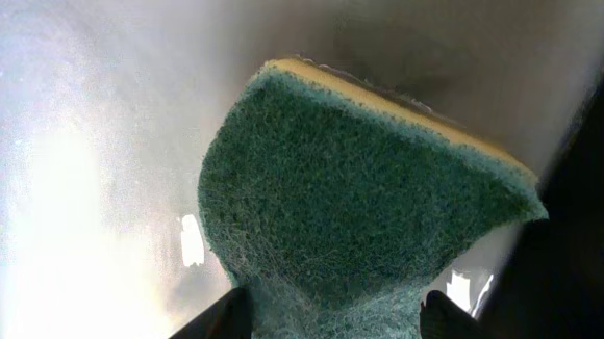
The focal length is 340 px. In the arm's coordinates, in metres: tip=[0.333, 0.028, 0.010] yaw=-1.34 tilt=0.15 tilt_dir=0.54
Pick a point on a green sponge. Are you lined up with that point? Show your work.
Green sponge: at (352, 192)
Spot straight below the gripper: (332, 306)
Offset right in the image ≈ 0.004 m
Offset up in the image ≈ 0.039 m
Image right, in the arm's axes = (cos(yaw), sin(yaw)) = (cos(-1.34), sin(-1.34)) = (0.229, -0.973)
Image up, in the arm's axes = (-sin(yaw), cos(yaw)) = (0.973, 0.229)
Move = offset right * image right + offset up * image up = 0.004 * (0.229, -0.973) + 0.039 * (0.973, 0.229) = (0.039, 0.005) m
Goal = tip + move = (0.333, 0.028) + (0.039, 0.005) = (0.372, 0.033) m
Distance to move = sqrt(0.039^2 + 0.005^2) = 0.039 m
Lined up (within 0.02 m)? 0.039 >= 0.02, so no
